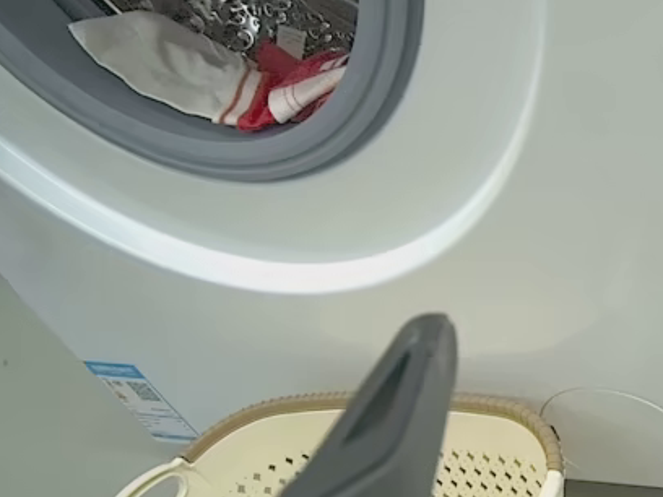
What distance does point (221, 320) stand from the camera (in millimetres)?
585

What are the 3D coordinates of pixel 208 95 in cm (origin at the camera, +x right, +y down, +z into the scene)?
(-7.3, -9.6, 54.4)

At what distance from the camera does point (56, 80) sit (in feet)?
1.73

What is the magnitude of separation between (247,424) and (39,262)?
196 mm

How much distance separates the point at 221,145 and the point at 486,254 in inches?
6.67

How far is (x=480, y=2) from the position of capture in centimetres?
34.5

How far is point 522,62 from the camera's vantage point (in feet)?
1.15

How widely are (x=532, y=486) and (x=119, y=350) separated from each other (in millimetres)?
349

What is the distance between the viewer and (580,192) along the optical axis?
1.214 feet

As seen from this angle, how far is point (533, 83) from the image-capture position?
35.0 centimetres

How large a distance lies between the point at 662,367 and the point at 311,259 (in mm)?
224

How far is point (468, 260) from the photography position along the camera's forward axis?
435 millimetres

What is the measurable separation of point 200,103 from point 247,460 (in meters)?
0.24

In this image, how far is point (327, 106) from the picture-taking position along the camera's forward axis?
43.1 centimetres

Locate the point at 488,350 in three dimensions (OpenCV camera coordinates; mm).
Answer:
(91, 61, 477)

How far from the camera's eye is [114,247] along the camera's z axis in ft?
1.92

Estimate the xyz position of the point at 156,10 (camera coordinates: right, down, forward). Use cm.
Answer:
(-11.2, -15.9, 59.0)

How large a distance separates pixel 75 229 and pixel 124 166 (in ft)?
0.22
